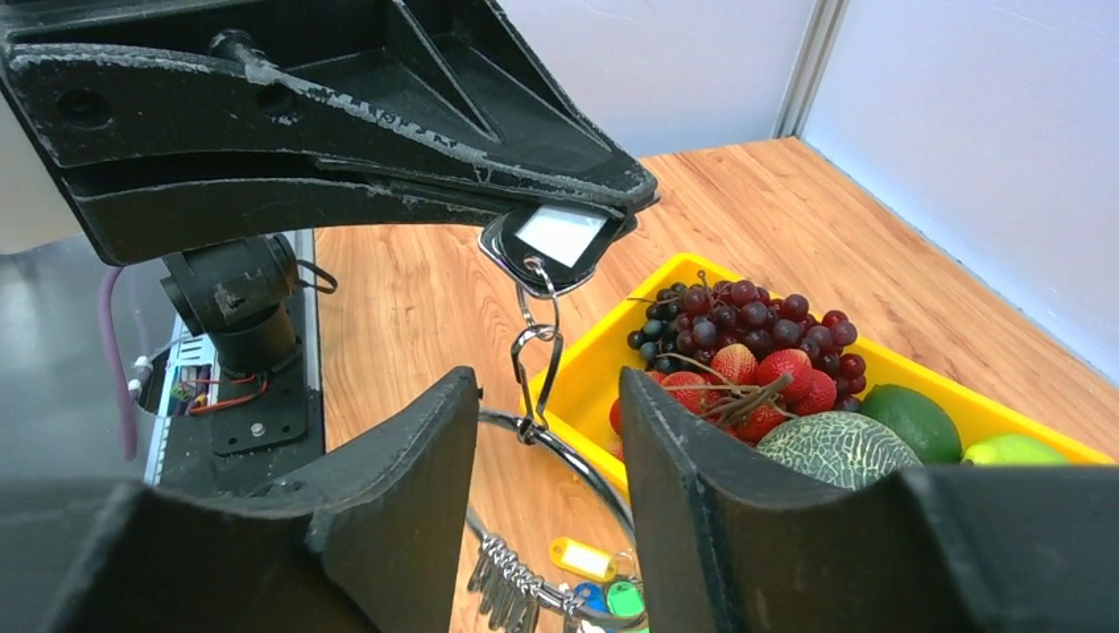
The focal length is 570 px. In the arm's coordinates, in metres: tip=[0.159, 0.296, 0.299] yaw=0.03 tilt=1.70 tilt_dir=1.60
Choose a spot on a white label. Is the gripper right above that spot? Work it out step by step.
White label: pixel (554, 236)
Spot straight below the gripper: below the picture
Error right in the picture ~ 0.004 m
Error up in the picture ~ 0.011 m
Picture right, in the arm's axes = (cos(yaw), sin(yaw)) = (cos(0.03), sin(0.03)) = (1.000, 0.030)
Picture up, in the arm's axes = (-sin(yaw), cos(yaw)) = (-0.030, 1.000)
Move = error right * picture right + error up * picture up = 0.004 * (1.000, 0.030) + 0.011 * (-0.030, 1.000) = (0.004, 0.011) m
Goal = tip + move = (0.159, 0.296) + (0.004, 0.011) = (0.163, 0.307) m
Distance to move = sqrt(0.004**2 + 0.011**2) = 0.012 m
Lined up (within 0.02 m)? 0.012 < 0.02, so yes
